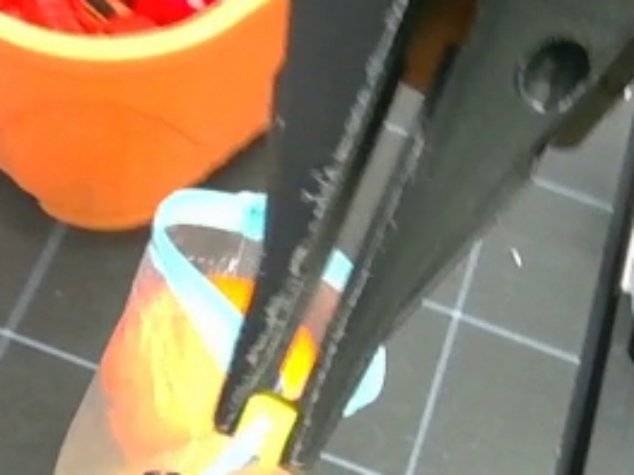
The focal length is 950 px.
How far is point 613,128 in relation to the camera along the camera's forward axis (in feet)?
2.019

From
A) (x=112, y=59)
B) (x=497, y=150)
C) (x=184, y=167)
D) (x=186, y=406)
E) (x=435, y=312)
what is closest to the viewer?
(x=497, y=150)

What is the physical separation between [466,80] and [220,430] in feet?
0.232

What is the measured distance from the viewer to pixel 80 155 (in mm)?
433

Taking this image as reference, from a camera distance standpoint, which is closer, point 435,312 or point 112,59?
point 112,59

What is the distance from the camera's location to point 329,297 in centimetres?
16.6

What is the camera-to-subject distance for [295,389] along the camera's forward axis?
16.2cm

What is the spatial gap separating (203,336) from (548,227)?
1.393 feet

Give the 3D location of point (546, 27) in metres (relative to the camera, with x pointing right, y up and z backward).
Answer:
(0.028, 0.026, -0.128)

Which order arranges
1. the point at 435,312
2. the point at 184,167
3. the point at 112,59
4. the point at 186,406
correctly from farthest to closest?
the point at 435,312 → the point at 184,167 → the point at 112,59 → the point at 186,406

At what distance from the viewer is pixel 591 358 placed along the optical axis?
0.532 meters

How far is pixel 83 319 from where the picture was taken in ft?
1.581

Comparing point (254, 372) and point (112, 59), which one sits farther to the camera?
point (112, 59)

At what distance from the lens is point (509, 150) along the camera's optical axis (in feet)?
0.450

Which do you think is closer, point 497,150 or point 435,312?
point 497,150

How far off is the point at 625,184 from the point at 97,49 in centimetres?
35.6

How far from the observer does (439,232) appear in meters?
0.143

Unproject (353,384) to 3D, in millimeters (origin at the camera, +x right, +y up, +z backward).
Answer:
(6, -25, -160)

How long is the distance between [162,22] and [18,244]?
137mm

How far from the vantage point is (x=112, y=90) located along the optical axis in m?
0.384

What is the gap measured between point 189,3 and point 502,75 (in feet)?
1.215

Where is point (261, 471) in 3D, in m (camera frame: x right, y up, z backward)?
(-0.009, -0.039, -0.157)

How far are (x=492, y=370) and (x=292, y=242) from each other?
0.384 metres
